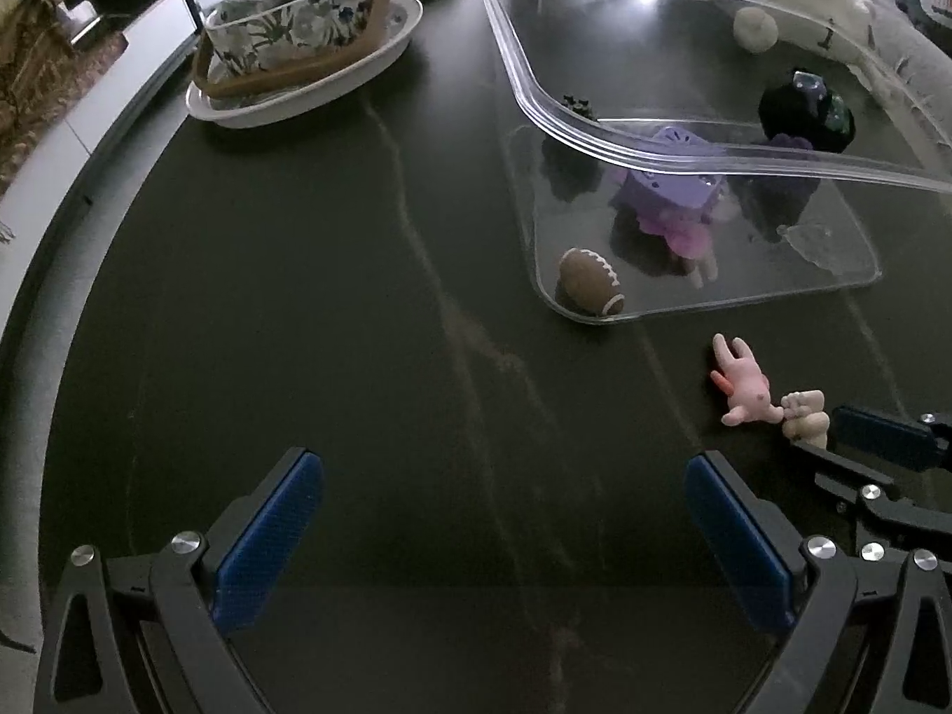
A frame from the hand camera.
| width (the small football @ (588, 279)) (metres) | 0.020 |
| the small football @ (588, 279) real-world length (metres) | 0.031 |
| distance from camera to the small football @ (588, 279) (metres) | 0.161 |
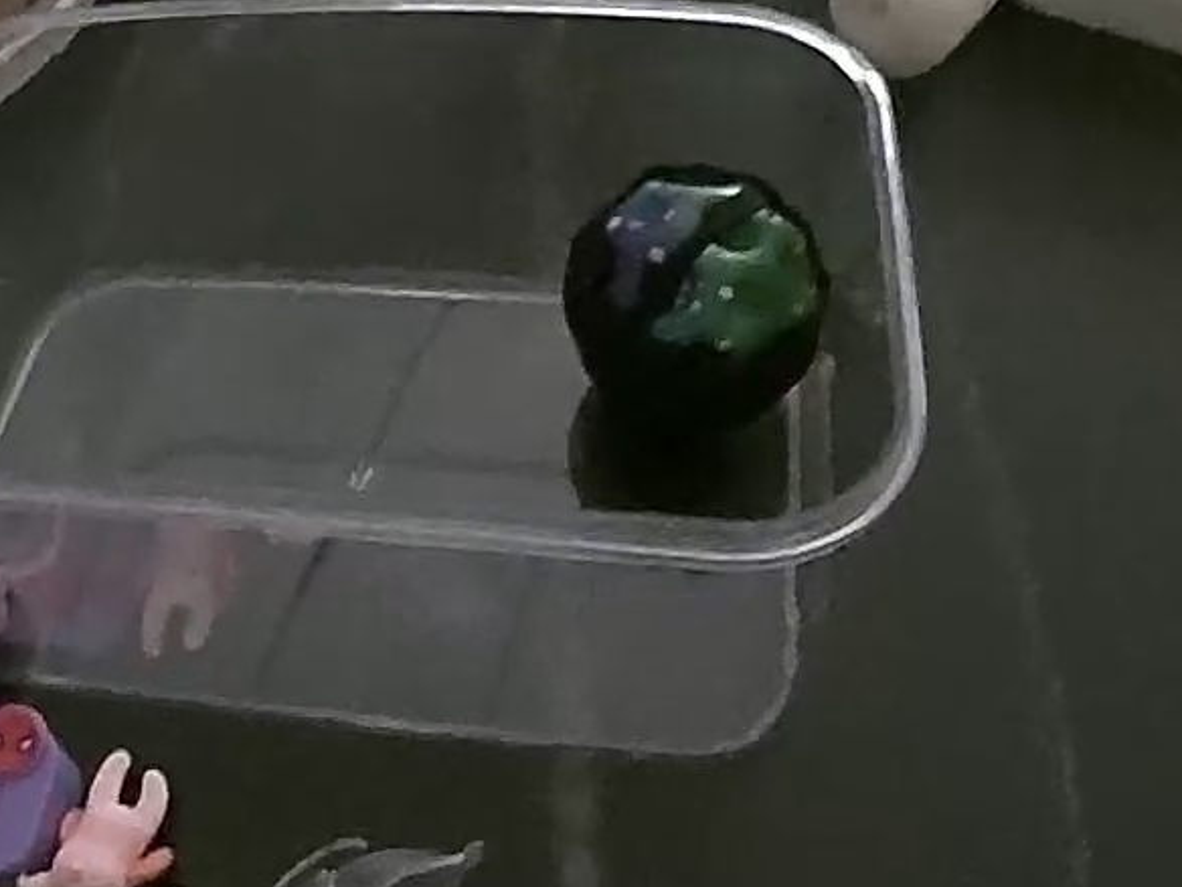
| width (the black ball @ (695, 282)) (metres) | 0.061 |
| distance from camera to the pink bunny @ (110, 859) (metres) | 0.251 |
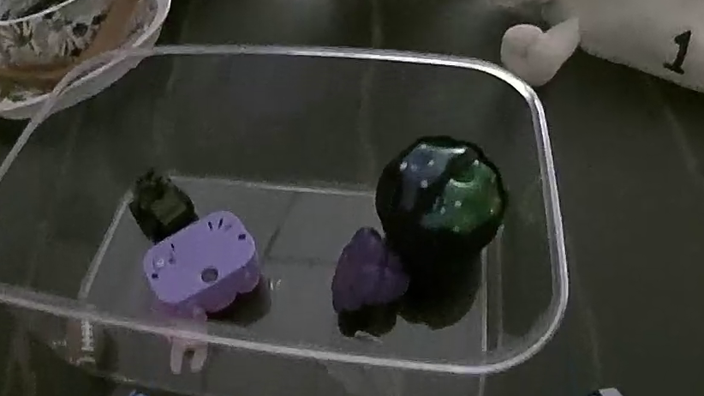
| width (the purple toy @ (204, 264)) (metres) | 0.056 |
| distance from camera to the purple toy @ (204, 264) (metres) | 0.246 |
